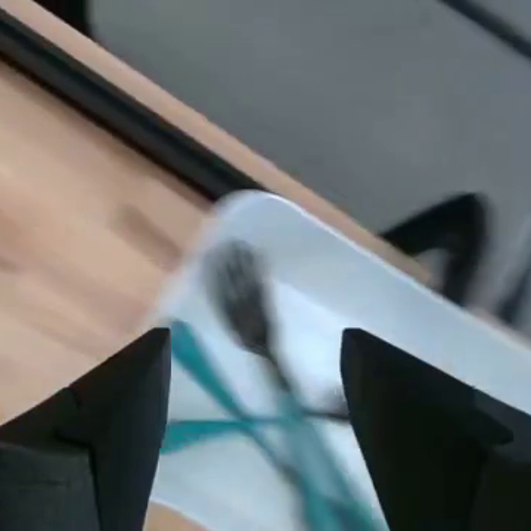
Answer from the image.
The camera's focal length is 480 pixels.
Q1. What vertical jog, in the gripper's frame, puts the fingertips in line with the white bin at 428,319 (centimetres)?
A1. Down: 5.0 centimetres.

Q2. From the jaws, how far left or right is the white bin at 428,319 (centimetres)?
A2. Right: 9.3 centimetres.

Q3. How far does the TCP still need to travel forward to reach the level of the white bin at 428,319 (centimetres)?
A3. 11.4 centimetres.

